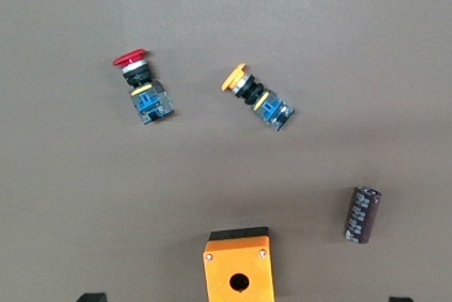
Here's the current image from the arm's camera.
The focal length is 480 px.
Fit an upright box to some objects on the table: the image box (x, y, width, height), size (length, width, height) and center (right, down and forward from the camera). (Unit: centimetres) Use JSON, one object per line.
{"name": "black cylindrical capacitor", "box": [345, 186, 37, 58], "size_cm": [6.4, 3.0, 2.4], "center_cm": [15.8, 7.4, 54.8]}

